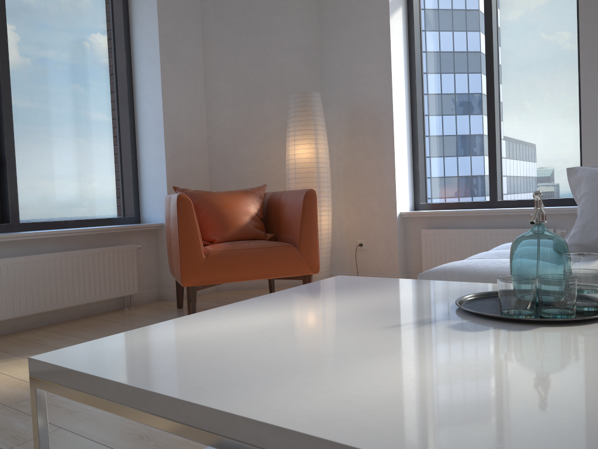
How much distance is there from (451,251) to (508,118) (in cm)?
113

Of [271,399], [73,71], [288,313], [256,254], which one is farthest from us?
[73,71]

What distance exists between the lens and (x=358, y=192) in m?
4.28

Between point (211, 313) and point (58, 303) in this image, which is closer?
point (211, 313)

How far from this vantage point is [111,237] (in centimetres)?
372

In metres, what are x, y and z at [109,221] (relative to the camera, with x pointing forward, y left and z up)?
(3.92, 1.44, 0.02)

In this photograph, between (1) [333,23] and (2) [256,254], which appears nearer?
(2) [256,254]

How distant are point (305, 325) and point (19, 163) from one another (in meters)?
3.14

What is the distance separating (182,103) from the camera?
4.08 metres

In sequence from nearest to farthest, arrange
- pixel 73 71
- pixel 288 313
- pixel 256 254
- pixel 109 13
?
pixel 288 313 < pixel 256 254 < pixel 73 71 < pixel 109 13

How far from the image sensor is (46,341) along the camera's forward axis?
2.89m

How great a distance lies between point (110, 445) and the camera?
1.57m

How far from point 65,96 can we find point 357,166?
7.50 feet

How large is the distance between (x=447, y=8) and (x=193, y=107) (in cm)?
222

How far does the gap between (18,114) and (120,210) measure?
1.01 m

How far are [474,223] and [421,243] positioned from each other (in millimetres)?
419

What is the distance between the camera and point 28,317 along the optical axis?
322 centimetres

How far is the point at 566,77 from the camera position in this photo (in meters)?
3.75

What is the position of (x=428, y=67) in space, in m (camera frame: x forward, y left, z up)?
(4.35, -1.09, 1.32)

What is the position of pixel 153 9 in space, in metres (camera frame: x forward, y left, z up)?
(3.91, 1.10, 1.63)

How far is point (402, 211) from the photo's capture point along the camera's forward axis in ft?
13.7

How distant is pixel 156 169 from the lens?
4001 millimetres
